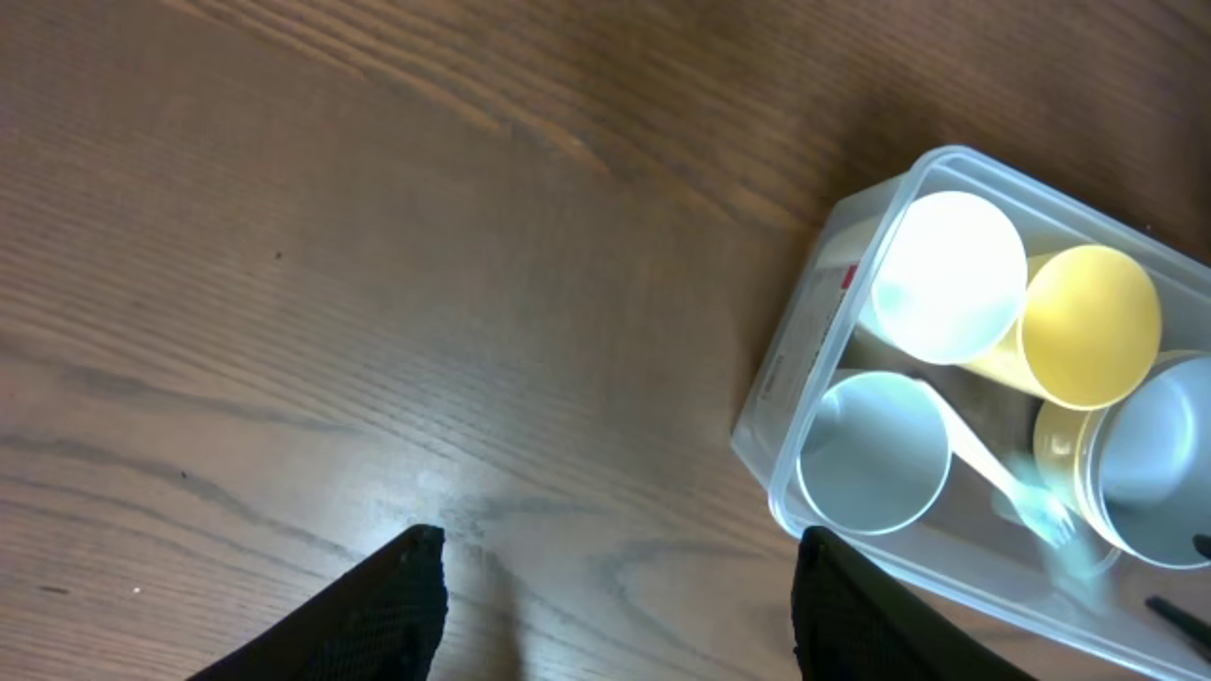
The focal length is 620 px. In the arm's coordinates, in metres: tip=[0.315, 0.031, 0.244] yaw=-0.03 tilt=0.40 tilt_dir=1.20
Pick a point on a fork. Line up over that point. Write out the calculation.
Fork: at (1041, 509)
Going straight down, the gripper lands at: (544, 365)
Offset right in the picture ≈ 0.312 m
Offset up in the picture ≈ -0.092 m
Picture right, in the arm's axes = (cos(yaw), sin(yaw)) = (cos(-0.03), sin(-0.03)) = (1.000, -0.030)
Picture up, in the arm's axes = (-sin(yaw), cos(yaw)) = (0.030, 1.000)
Move = offset right * picture right + offset up * picture up = 0.312 * (1.000, -0.030) + (-0.092) * (0.030, 1.000) = (0.309, -0.101) m
New position = tip + move = (0.315, 0.031) + (0.309, -0.101) = (0.624, -0.070) m
Distance to move = sqrt(0.309^2 + (-0.101)^2) = 0.325 m
Lined up already (within 0.02 m)? 0.325 >= 0.02, so no
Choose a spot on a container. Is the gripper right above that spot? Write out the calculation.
Container: at (965, 547)
Going straight down, the gripper lands at: (544, 365)
Offset right in the picture ≈ 0.268 m
Offset up in the picture ≈ -0.118 m
Picture right, in the arm's axes = (cos(yaw), sin(yaw)) = (cos(-0.03), sin(-0.03)) = (1.000, -0.030)
Picture up, in the arm's axes = (-sin(yaw), cos(yaw)) = (0.030, 1.000)
Move = offset right * picture right + offset up * picture up = 0.268 * (1.000, -0.030) + (-0.118) * (0.030, 1.000) = (0.264, -0.126) m
New position = tip + move = (0.315, 0.031) + (0.264, -0.126) = (0.579, -0.095) m
Distance to move = sqrt(0.264^2 + (-0.126)^2) = 0.293 m
Lined up (within 0.02 m)? 0.293 >= 0.02, so no
